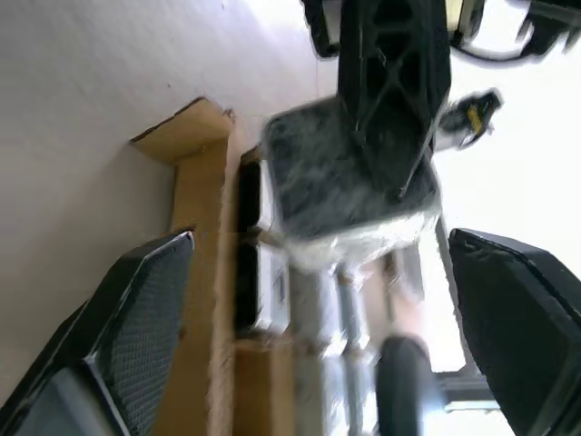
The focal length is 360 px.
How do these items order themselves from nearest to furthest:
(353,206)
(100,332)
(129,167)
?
(100,332) → (353,206) → (129,167)

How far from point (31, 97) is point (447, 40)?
0.471 ft

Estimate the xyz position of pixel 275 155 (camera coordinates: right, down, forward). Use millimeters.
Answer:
(-3, -18, 111)

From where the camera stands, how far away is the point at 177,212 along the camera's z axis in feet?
0.549

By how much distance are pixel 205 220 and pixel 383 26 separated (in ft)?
0.328

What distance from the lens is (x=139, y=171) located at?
16.8cm

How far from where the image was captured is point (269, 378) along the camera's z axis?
0.151m

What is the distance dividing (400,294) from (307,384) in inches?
12.76

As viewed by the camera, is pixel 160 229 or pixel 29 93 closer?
pixel 29 93

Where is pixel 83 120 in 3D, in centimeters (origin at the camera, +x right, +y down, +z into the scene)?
(-8.5, -4.0, 15.0)

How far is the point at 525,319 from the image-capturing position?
0.067 metres

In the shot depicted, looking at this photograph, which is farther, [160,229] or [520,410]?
[160,229]

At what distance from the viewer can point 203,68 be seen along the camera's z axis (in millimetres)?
235

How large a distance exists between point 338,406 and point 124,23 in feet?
0.719

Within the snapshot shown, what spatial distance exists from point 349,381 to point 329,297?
0.162 feet

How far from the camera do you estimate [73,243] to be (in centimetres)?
13.2

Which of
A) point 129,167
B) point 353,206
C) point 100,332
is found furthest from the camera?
point 129,167

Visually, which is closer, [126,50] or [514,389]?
[514,389]

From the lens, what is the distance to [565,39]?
142 mm

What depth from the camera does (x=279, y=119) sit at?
0.114 metres

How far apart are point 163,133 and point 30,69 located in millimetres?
55

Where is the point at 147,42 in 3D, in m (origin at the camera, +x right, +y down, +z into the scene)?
(-0.076, -0.095, 0.196)

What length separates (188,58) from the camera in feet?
0.734
